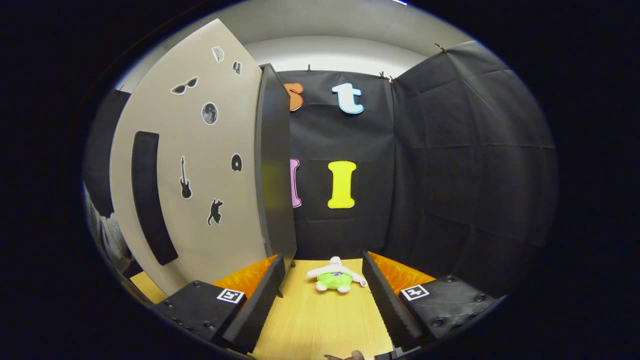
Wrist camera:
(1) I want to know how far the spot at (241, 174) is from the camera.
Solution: 0.148 m
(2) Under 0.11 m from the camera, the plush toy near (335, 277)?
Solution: no
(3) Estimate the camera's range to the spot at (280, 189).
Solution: 0.244 m
